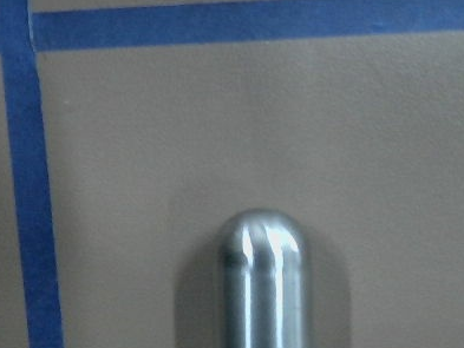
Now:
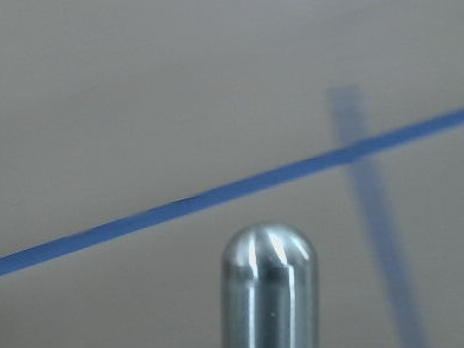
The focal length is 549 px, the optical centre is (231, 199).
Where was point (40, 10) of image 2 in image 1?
out of view
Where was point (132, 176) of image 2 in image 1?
out of view
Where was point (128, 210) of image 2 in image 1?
out of view
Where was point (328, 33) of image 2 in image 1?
out of view
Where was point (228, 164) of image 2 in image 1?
out of view
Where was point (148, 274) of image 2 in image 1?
out of view
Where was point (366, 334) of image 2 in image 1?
out of view
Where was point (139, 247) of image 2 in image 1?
out of view
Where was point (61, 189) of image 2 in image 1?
out of view
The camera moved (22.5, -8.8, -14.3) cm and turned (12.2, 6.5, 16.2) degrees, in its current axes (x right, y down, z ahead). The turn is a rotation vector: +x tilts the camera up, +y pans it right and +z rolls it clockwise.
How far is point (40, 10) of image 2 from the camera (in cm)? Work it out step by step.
In image 1: out of view, so can't triangulate
Depth ≈ 31.3 cm
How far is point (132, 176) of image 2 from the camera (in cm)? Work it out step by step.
In image 1: out of view, so can't triangulate
Depth ≈ 31.1 cm
